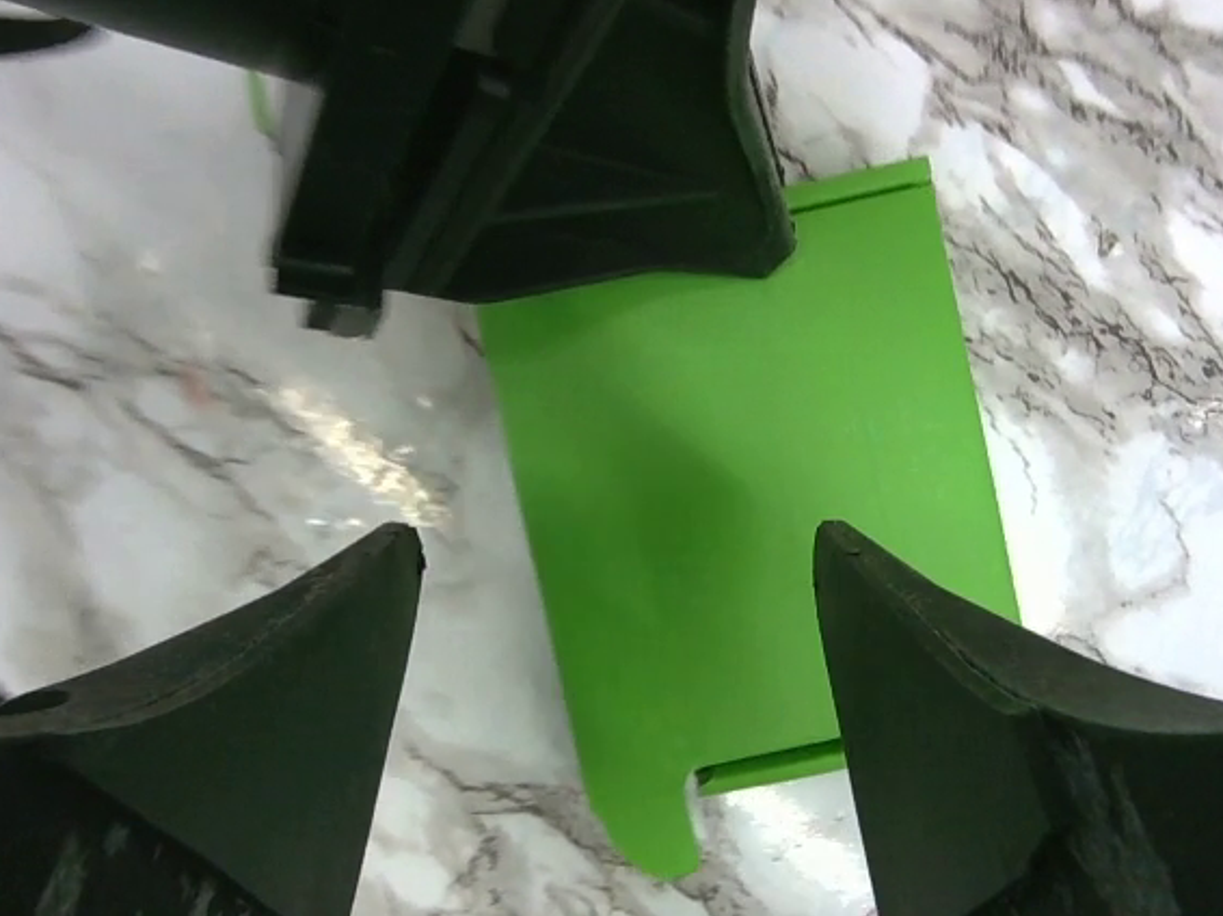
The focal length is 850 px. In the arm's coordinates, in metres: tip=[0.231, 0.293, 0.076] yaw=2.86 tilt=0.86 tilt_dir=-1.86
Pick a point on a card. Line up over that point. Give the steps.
Card: at (740, 467)
Where the gripper would land: (616, 515)
Error right in the image ~ 0.027 m
Error up in the image ~ 0.010 m
Image right, in the arm's axes = (cos(yaw), sin(yaw)) = (cos(2.86), sin(2.86)) = (-0.961, 0.278)
Image up, in the arm's axes = (-sin(yaw), cos(yaw)) = (-0.278, -0.961)
Move = error right * image right + error up * image up = 0.027 * (-0.961, 0.278) + 0.010 * (-0.278, -0.961) = (-0.029, -0.002) m
Goal = tip + move = (0.231, 0.293) + (-0.029, -0.002) = (0.202, 0.291) m
Length of the move = sqrt((-0.029)**2 + (-0.002)**2) = 0.029 m
Already lined up (within 0.02 m)? 0.029 >= 0.02, so no
